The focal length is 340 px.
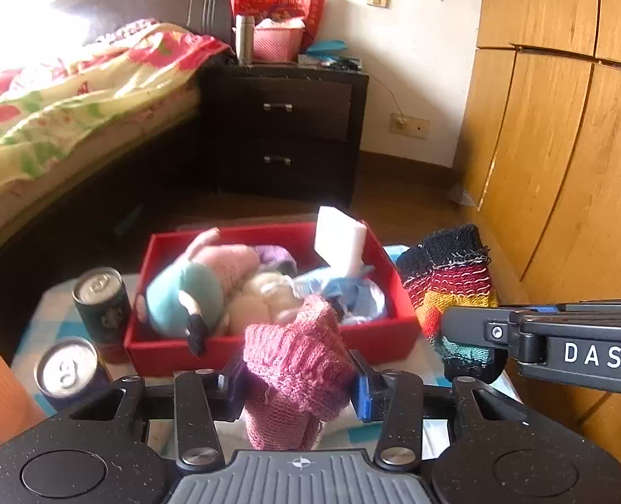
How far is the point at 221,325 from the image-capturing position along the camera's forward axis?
0.973 feet

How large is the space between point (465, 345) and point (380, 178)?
1366 mm

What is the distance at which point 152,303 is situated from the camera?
0.280 metres

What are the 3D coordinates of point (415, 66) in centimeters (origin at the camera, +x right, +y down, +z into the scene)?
(42.9, -77.0, 119.0)

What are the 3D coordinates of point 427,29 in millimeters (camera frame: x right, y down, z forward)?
(475, -914, 1090)

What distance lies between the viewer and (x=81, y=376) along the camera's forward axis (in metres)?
0.172

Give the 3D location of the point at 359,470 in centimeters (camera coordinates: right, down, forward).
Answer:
(1.0, 4.1, 5.4)

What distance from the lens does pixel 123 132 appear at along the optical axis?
25.77 inches

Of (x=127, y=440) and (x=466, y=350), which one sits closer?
(x=127, y=440)

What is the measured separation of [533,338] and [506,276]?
33.98 inches

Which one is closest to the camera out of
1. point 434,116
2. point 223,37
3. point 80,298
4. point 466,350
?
point 466,350

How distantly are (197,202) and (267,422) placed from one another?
1.139 metres

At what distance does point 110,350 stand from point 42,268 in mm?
348

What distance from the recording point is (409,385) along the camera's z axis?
88 mm

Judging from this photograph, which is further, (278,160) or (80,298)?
(278,160)

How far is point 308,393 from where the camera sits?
0.333ft

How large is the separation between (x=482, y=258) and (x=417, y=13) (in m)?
1.385

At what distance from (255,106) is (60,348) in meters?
0.981

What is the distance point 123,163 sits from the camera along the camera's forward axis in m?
0.688

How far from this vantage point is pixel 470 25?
103.4 centimetres

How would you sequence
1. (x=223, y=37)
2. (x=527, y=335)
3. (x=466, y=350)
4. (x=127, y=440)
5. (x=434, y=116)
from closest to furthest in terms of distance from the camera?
(x=127, y=440) → (x=527, y=335) → (x=466, y=350) → (x=223, y=37) → (x=434, y=116)

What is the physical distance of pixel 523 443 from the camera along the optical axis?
0.054 metres

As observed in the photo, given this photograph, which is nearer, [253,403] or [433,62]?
[253,403]
